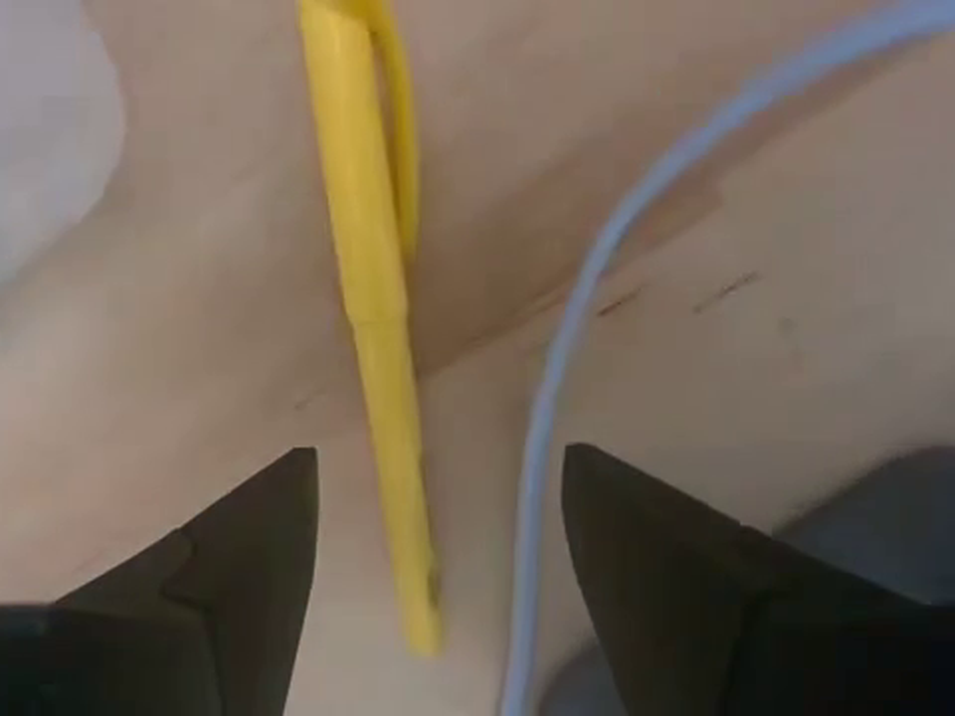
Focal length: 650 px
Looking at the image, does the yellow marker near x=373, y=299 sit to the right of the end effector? No
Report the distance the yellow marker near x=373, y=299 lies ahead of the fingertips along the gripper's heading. About 19mm
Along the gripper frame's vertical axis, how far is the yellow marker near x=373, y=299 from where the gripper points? Up 25mm
